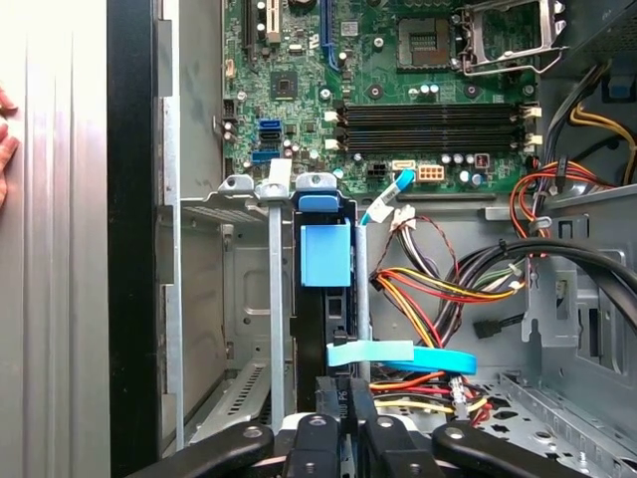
Question: Does the camera see the disk at x=325, y=257 at a greater distance than the spot at pixel x=405, y=298? (Y/N)
Answer: N.

Question: For the log: distance between the disk at x=325, y=257 and the spot at pixel x=261, y=172? Answer in cm. Round it. Don't use digits.
Answer: Sixteen centimetres.

Question: The spot at pixel x=276, y=366 — depth? Answer in cm. Round it. Don't use digits.
Answer: Seventeen centimetres.

Question: I want to know how far the spot at pixel x=261, y=172 is from the camera. Answer in cm. Round it. Don't use digits.
Answer: Thirty-one centimetres.

Question: Tell me the distance between the spot at pixel x=405, y=298 and the spot at pixel x=463, y=336. Answer in cm. Round it. Don't use digits.
Answer: Nine centimetres.

Question: Report the depth value at the spot at pixel x=463, y=336. Answer in cm. Round it. Don't use digits.
Answer: Thirty-two centimetres.

Question: depth from camera for the spot at pixel x=479, y=76
Answer in cm. Round it. Don't use digits.
Answer: Thirty centimetres.

Question: Could you estimate how far the spot at pixel x=242, y=67 is from the camera? Answer in cm. Round it. Don't use digits.
Answer: Thirty-one centimetres.

